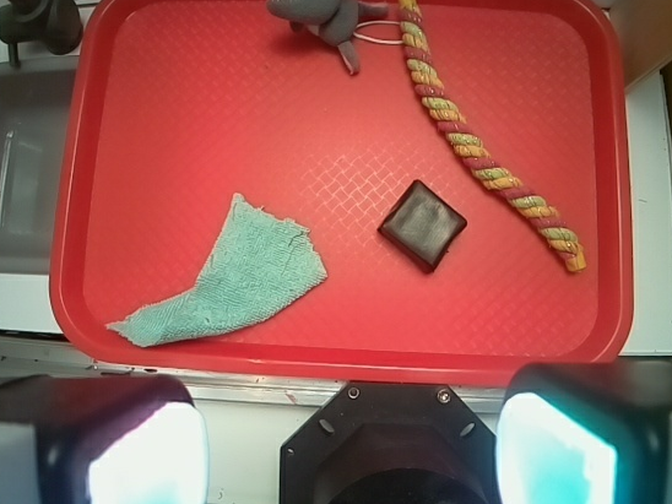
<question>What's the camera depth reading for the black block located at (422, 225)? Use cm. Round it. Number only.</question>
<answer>30</answer>
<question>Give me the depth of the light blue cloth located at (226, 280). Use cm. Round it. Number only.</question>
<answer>31</answer>
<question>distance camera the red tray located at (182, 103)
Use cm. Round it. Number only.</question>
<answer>33</answer>
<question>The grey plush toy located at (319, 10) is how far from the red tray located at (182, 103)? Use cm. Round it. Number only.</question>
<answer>13</answer>
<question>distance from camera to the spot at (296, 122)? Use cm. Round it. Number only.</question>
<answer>32</answer>
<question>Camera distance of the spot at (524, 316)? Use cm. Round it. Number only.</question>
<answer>30</answer>
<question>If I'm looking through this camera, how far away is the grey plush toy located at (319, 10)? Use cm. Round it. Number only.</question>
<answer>29</answer>
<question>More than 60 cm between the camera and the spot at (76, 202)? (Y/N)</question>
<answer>N</answer>
